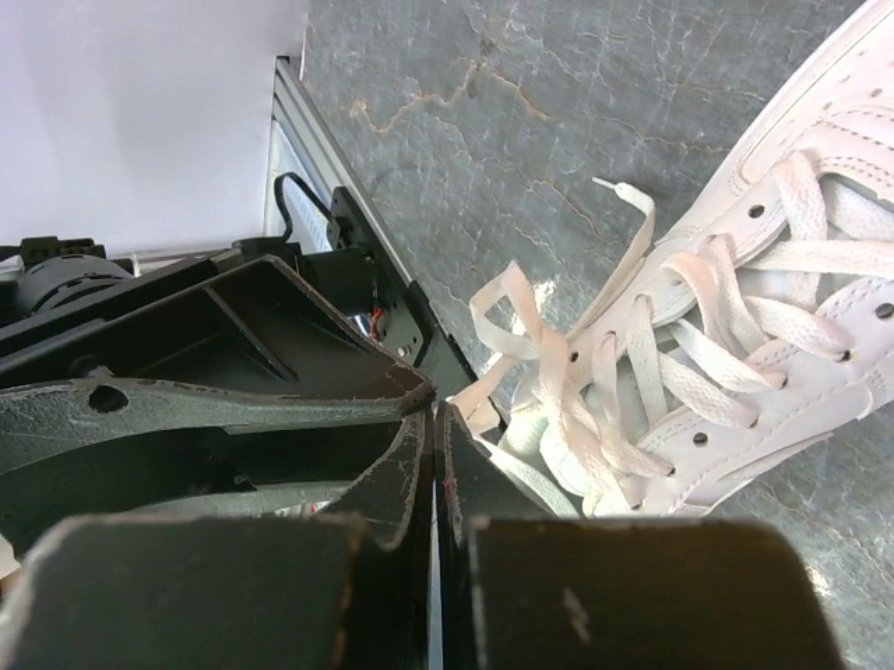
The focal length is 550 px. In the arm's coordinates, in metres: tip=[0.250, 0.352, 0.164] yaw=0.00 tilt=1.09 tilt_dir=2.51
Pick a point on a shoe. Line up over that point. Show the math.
Shoe: at (734, 342)
Where the gripper would land: (546, 380)
Error right in the image ≈ 0.044 m
Error up in the image ≈ 0.021 m
Image right, in the arm's axes = (cos(yaw), sin(yaw)) = (cos(0.00), sin(0.00)) = (1.000, 0.000)
Image up, in the arm's axes = (-sin(yaw), cos(yaw)) = (0.000, 1.000)
Move = error right × image right + error up × image up = 0.044 × (1.000, 0.000) + 0.021 × (0.000, 1.000) = (0.044, 0.021) m
Target = tip + move = (0.250, 0.352) + (0.044, 0.021) = (0.294, 0.373) m
Distance to move = √(0.044² + 0.021²) = 0.049 m
Lined up to begin with (within 0.02 m)? 0.049 ≥ 0.02, so no
